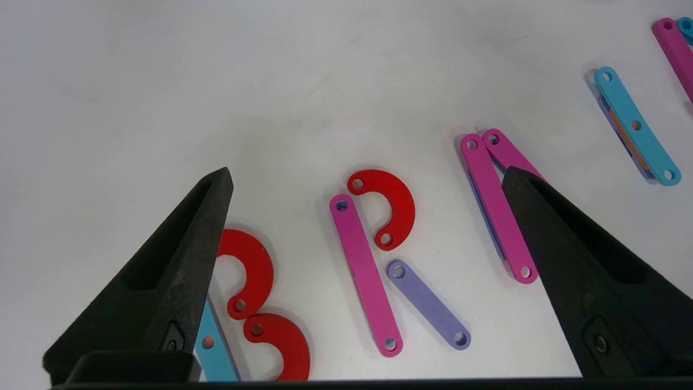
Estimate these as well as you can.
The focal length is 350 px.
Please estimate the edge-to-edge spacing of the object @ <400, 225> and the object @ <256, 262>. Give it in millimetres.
81 mm.
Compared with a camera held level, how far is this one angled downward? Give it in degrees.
80°.
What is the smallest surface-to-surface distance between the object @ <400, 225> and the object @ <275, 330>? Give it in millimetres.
88 mm.
